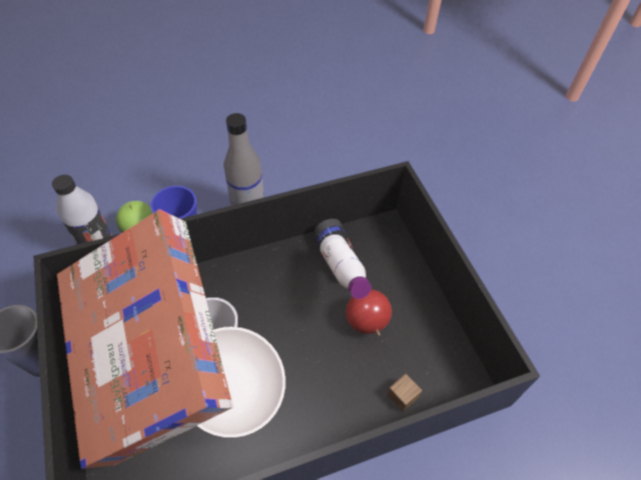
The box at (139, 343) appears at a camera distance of 0.646 m.
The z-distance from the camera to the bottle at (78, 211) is 0.807 m.
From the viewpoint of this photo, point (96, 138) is 1.081 m away.
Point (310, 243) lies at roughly 0.938 m from the camera.
